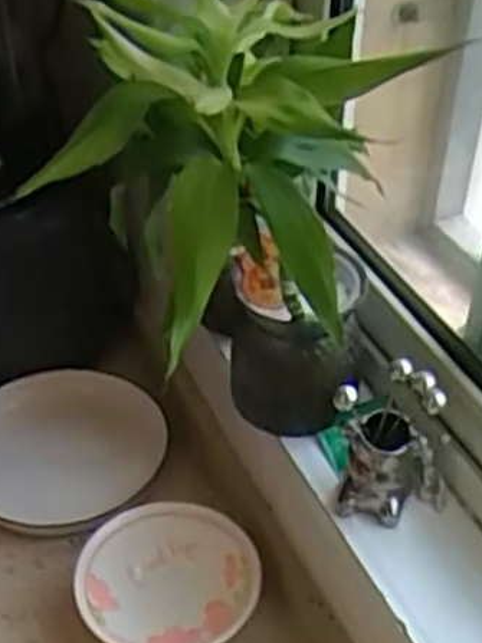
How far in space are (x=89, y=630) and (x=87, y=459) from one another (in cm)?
21.4

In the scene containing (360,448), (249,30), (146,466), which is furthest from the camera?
(146,466)

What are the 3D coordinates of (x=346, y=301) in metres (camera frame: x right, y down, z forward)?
(0.079, -0.015, 0.694)

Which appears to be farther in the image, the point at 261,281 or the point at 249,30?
the point at 261,281

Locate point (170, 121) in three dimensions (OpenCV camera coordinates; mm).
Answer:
(-42, -119, 570)

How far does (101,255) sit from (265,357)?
267 millimetres

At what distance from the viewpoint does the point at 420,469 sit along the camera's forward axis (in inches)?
26.38

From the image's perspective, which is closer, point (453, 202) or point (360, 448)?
point (360, 448)

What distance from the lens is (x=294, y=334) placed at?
0.672m

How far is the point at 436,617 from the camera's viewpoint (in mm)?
607

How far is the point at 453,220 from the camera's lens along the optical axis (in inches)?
38.27

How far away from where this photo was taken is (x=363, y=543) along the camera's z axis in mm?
657

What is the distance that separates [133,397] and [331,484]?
11.28 inches

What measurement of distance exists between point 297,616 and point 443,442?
0.667 feet

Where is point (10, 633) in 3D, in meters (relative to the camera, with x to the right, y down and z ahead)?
(-0.195, 0.264, 0.752)

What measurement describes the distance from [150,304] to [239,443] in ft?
0.676

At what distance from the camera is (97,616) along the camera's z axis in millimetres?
714

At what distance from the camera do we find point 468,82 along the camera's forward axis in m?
0.882

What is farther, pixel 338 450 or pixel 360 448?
pixel 338 450

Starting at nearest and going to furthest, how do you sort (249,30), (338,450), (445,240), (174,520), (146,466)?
(249,30) → (338,450) → (174,520) → (146,466) → (445,240)

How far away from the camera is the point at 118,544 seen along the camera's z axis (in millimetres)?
778

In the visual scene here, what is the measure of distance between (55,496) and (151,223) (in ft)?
1.265

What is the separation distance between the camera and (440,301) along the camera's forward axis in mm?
896
